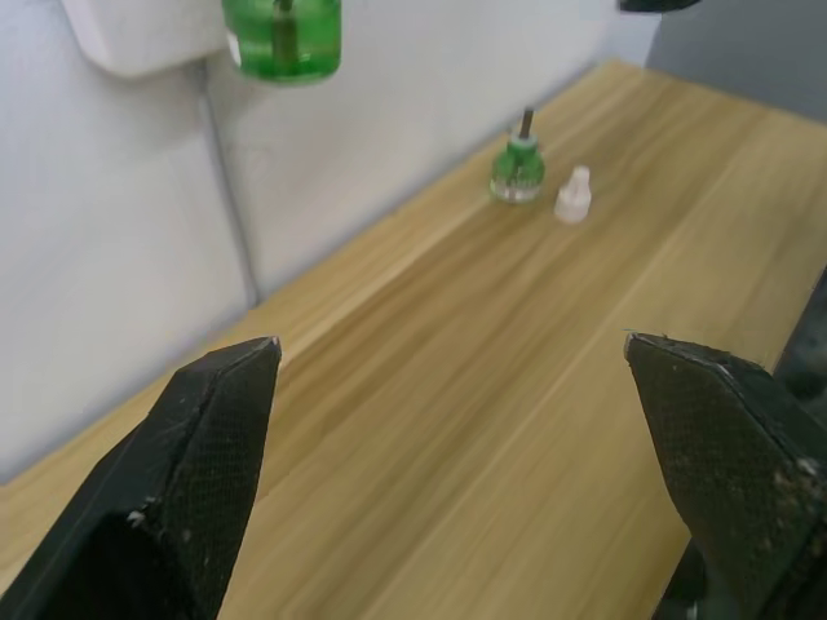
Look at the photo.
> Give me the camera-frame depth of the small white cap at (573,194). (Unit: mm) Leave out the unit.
406
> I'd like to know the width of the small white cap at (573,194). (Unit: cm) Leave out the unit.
2.7
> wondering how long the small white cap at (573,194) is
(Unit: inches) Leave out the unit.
1.9
